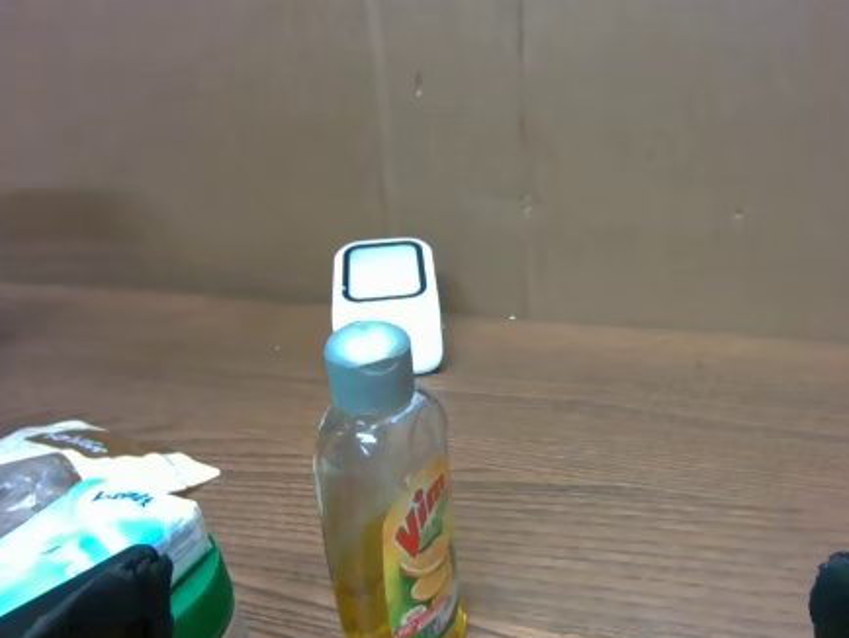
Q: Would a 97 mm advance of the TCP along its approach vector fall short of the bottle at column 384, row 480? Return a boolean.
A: true
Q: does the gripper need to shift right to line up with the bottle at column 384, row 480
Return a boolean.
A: false
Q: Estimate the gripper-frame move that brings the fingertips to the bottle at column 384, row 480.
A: left: 48 mm, down: 71 mm and forward: 122 mm
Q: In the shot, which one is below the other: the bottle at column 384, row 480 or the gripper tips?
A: the gripper tips
